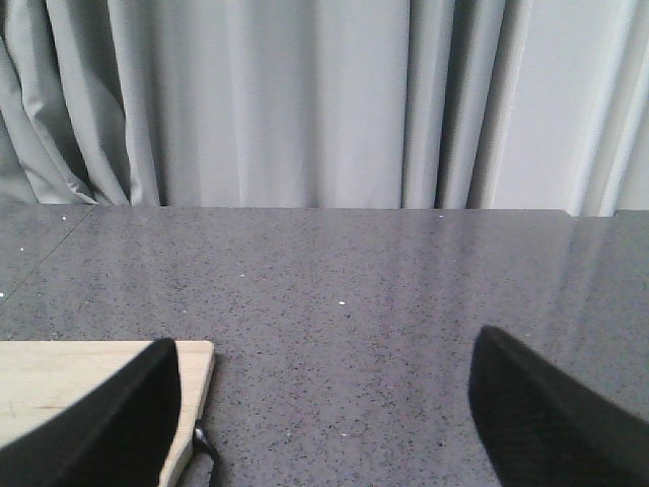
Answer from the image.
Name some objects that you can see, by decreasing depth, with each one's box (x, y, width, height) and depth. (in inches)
1. grey curtain: [0, 0, 649, 212], 25.5 in
2. light wooden board: [0, 341, 214, 146], 14.3 in

